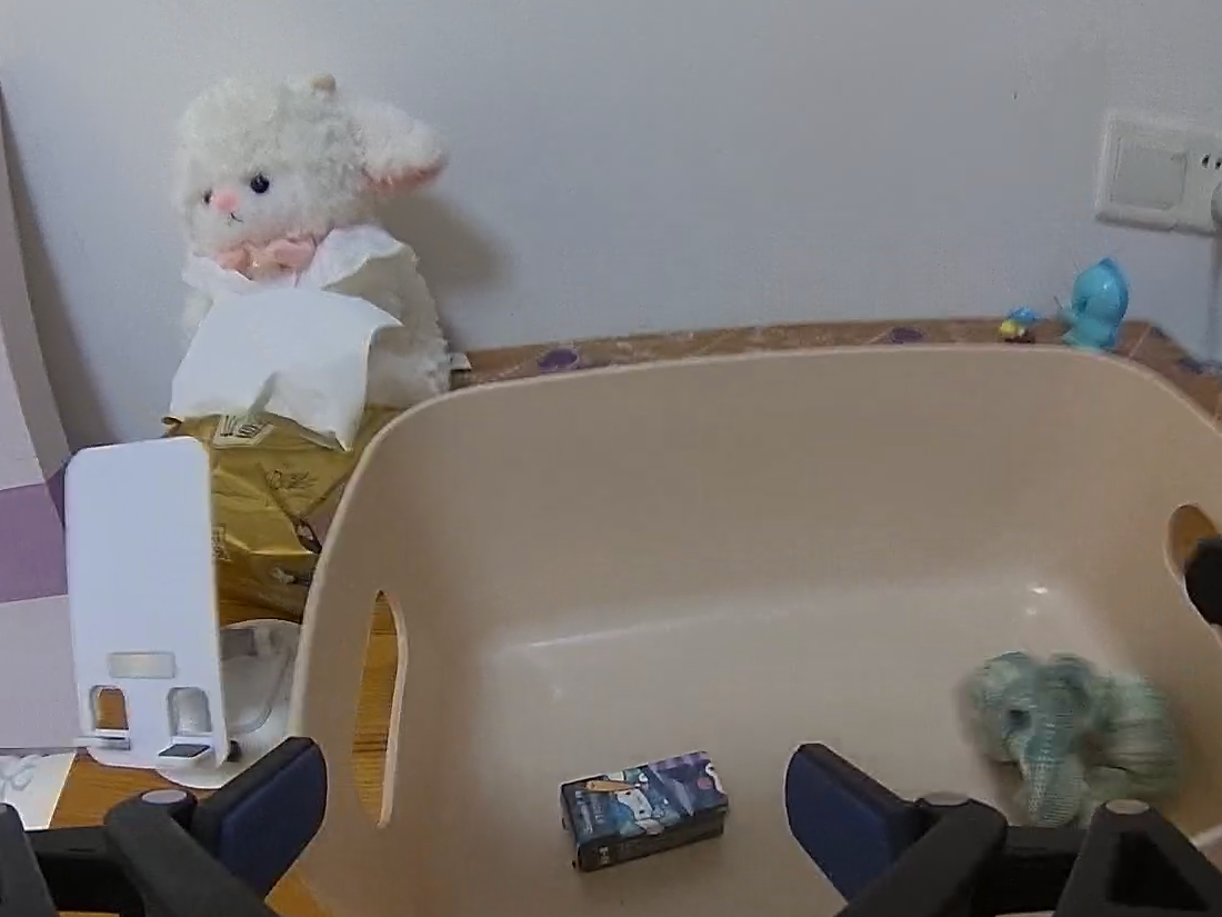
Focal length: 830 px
Input: length the small Hello Kitty box please
[a] 28 mm
[b] 14 mm
[c] 8 mm
[d] 53 mm
Output: d
Input: What's the straight distance from the green crumpled cloth seen at (1072, 727) over to the small Hello Kitty box seen at (644, 810)?
[a] 88 mm
[b] 150 mm
[c] 52 mm
Output: b
Input: I'd like the distance from the camera to the beige plastic basket.
[a] 483 mm
[b] 289 mm
[c] 1351 mm
[d] 808 mm
Output: b
Input: Checking: how far is the white phone stand from my camera right now?
[a] 270 mm
[b] 578 mm
[c] 395 mm
Output: a
Input: How far is the white phone stand seen at (144, 597) located from the beige plastic basket seen at (670, 408)?
[a] 102 mm
[b] 200 mm
Output: b
